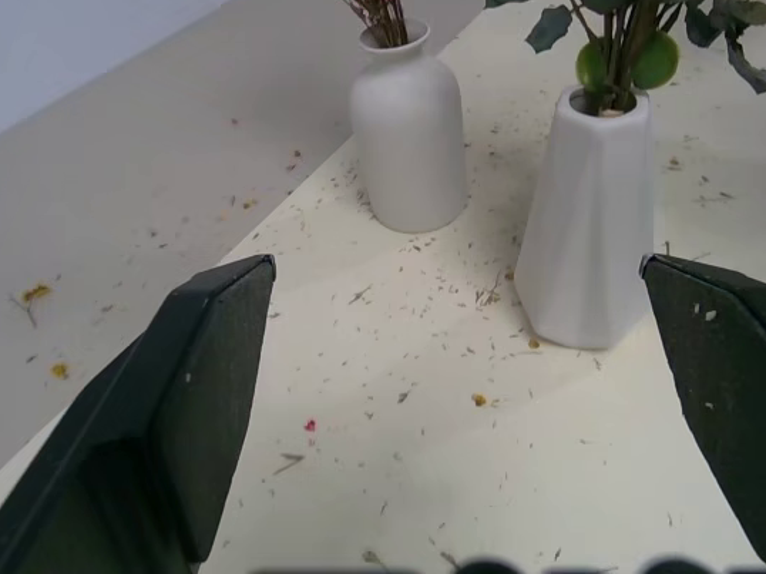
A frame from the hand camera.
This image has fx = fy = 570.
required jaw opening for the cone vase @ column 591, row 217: 0.06 m.
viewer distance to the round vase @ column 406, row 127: 0.35 m.
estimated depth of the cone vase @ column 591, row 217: 0.26 m.
